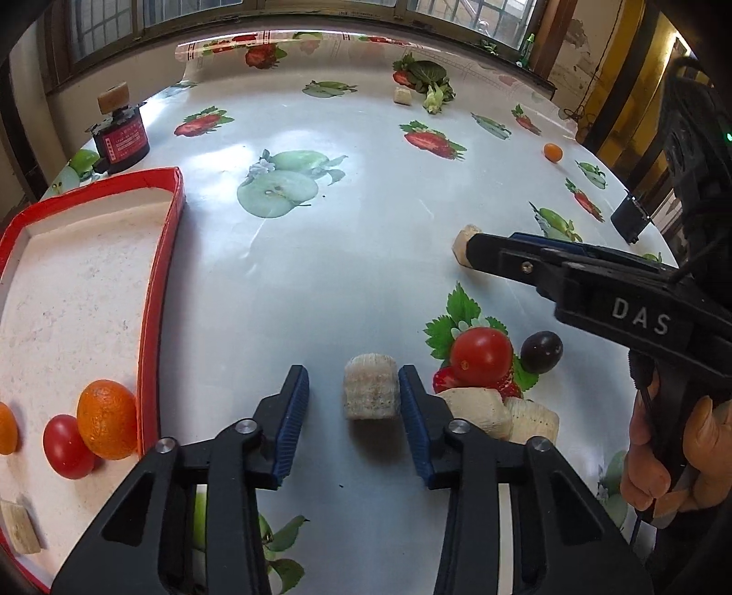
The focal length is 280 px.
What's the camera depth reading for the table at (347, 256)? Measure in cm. 17.0 centimeters
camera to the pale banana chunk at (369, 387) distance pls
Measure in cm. 11.4 centimeters
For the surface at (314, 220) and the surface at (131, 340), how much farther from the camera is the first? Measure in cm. 6.3 centimeters
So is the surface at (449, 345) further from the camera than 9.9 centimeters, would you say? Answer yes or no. yes
